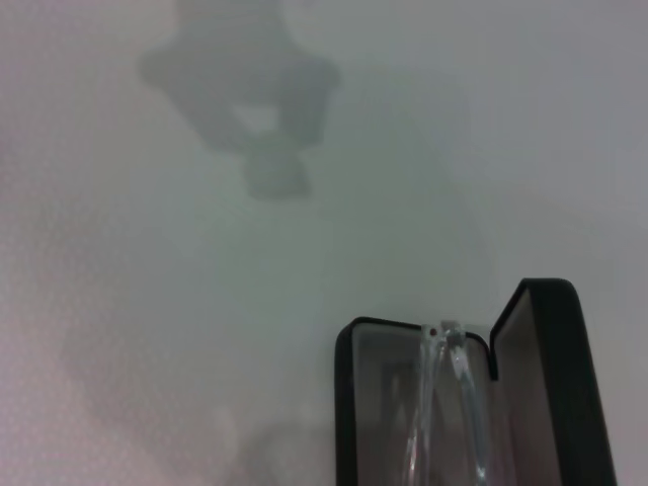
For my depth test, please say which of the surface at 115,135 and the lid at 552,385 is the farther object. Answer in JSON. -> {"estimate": "surface at 115,135"}
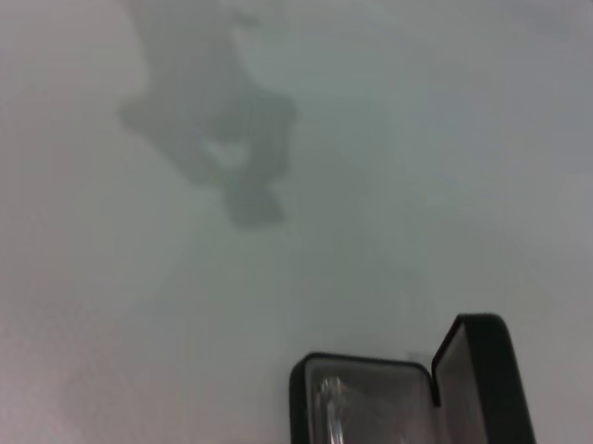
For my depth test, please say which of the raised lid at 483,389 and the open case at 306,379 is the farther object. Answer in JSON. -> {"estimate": "open case"}
